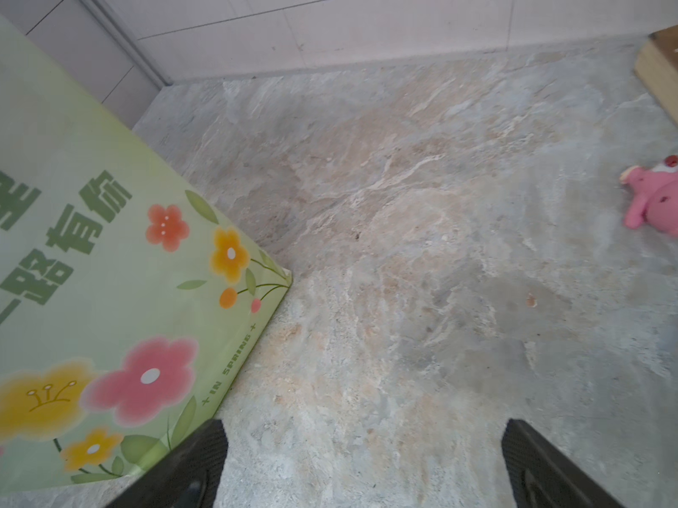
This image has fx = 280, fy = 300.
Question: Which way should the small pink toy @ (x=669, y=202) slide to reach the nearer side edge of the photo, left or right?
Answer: right

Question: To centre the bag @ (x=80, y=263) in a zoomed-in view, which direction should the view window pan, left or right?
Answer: left

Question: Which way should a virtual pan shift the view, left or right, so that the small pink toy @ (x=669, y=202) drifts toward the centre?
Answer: right

